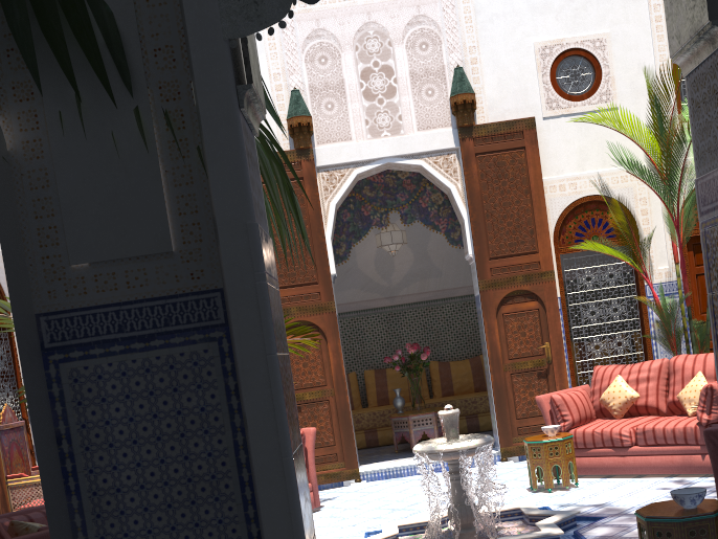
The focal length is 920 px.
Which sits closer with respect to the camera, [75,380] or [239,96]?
[239,96]

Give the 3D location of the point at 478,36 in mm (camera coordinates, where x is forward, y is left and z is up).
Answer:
(7117, -891, 1698)

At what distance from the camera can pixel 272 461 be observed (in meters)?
2.01

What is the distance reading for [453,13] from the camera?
7.13 meters

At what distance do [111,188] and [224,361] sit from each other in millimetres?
504

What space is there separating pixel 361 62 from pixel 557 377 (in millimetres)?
2747

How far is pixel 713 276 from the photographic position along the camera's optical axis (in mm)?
2274

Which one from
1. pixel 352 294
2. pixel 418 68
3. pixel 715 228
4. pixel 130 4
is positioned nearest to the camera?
pixel 715 228

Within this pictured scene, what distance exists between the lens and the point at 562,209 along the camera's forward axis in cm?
699

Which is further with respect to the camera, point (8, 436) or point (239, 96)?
point (8, 436)

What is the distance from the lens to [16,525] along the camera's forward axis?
126 inches

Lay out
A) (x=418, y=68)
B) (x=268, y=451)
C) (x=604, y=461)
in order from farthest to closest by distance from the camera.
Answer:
(x=418, y=68)
(x=604, y=461)
(x=268, y=451)

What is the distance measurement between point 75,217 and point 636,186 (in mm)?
5447

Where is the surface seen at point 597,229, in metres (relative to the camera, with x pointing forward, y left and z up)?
(6.99, -1.80, 0.29)

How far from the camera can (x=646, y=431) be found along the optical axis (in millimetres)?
5360

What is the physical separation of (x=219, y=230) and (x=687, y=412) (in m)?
4.17

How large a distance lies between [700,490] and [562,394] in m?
2.88

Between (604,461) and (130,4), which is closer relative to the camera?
(130,4)

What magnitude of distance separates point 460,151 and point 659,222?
1.60m

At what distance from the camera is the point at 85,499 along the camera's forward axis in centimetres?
228

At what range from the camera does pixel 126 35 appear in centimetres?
238

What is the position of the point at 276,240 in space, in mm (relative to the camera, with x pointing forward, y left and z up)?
(6905, 603, 205)

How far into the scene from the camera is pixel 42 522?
354 cm
